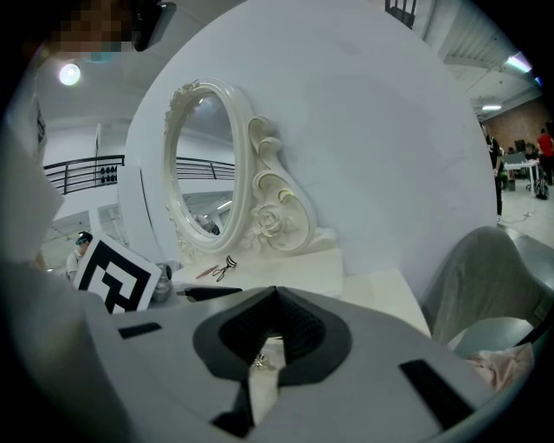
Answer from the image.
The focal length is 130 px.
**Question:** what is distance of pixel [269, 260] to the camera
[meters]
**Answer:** About 0.318 meters.

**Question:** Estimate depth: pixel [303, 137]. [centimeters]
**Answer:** About 25.3 centimeters.

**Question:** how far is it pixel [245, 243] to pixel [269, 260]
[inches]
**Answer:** About 3.4 inches.

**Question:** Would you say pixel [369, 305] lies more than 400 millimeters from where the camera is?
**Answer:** No.

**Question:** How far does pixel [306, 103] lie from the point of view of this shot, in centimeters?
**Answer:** About 22.7 centimeters.

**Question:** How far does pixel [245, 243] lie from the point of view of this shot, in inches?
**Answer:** About 13.9 inches.

